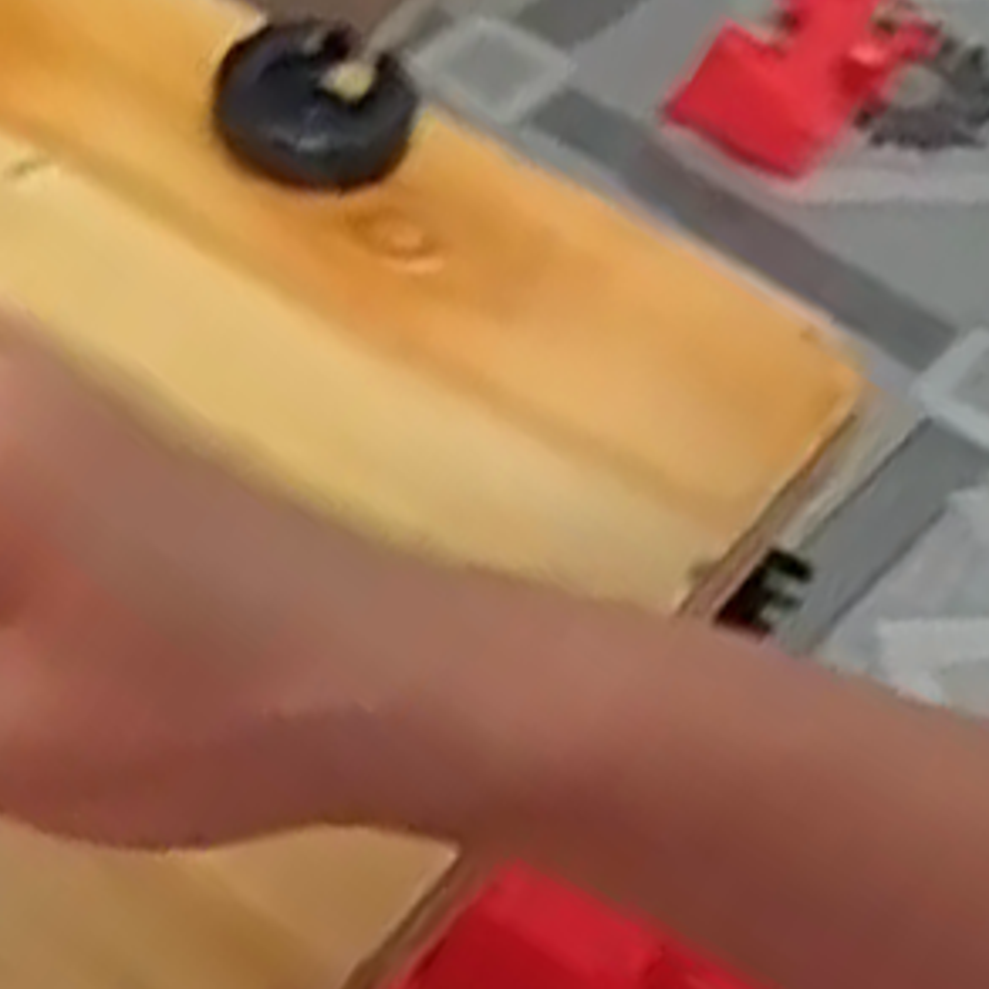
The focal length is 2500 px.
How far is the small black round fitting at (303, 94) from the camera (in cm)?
58.3
